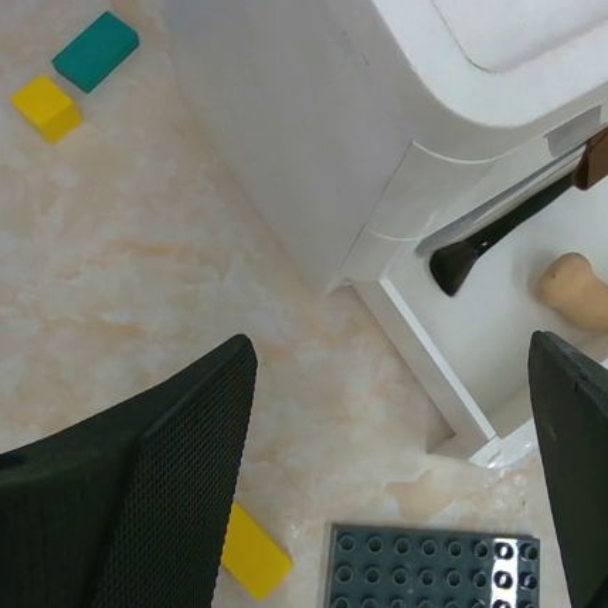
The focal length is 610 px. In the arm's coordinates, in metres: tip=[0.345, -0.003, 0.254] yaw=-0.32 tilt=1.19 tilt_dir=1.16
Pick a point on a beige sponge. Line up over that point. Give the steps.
Beige sponge: pixel (577, 291)
Going straight down, the gripper lands at: (306, 418)
Offset right in the image ≈ 0.159 m
Offset up in the image ≈ 0.076 m
Image right, in the arm's axes = (cos(yaw), sin(yaw)) = (cos(-0.32), sin(-0.32)) = (0.949, -0.315)
Image up, in the arm's axes = (-sin(yaw), cos(yaw)) = (0.315, 0.949)
Move = offset right × image right + offset up × image up = 0.159 × (0.949, -0.315) + 0.076 × (0.315, 0.949) = (0.175, 0.022) m
New position = tip + move = (0.345, -0.003) + (0.175, 0.022) = (0.520, 0.019) m
Distance to move = √(0.175² + 0.022²) = 0.176 m
Already lined up (within 0.02 m)? 0.176 ≥ 0.02, so no
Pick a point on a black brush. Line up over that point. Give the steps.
Black brush: pixel (505, 228)
Going straight down, the gripper lands at: (306, 418)
Offset right in the image ≈ 0.124 m
Offset up in the image ≈ 0.124 m
Image right, in the arm's axes = (cos(yaw), sin(yaw)) = (cos(-0.32), sin(-0.32)) = (0.949, -0.315)
Image up, in the arm's axes = (-sin(yaw), cos(yaw)) = (0.315, 0.949)
Move = offset right × image right + offset up × image up = 0.124 × (0.949, -0.315) + 0.124 × (0.315, 0.949) = (0.157, 0.079) m
New position = tip + move = (0.345, -0.003) + (0.157, 0.079) = (0.502, 0.076) m
Distance to move = √(0.157² + 0.079²) = 0.176 m
Already lined up (within 0.02 m)? 0.176 ≥ 0.02, so no
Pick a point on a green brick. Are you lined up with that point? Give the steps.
Green brick: pixel (95, 48)
Going straight down, the gripper lands at: (306, 418)
Offset right in the image ≈ -0.144 m
Offset up in the image ≈ 0.222 m
Image right, in the arm's axes = (cos(yaw), sin(yaw)) = (cos(-0.32), sin(-0.32)) = (0.949, -0.315)
Image up, in the arm's axes = (-sin(yaw), cos(yaw)) = (0.315, 0.949)
Move = offset right × image right + offset up × image up = -0.144 × (0.949, -0.315) + 0.222 × (0.315, 0.949) = (-0.067, 0.256) m
New position = tip + move = (0.345, -0.003) + (-0.067, 0.256) = (0.278, 0.253) m
Distance to move = √((-0.067)² + 0.256²) = 0.265 m
Lined up (within 0.02 m)? 0.265 ≥ 0.02, so no
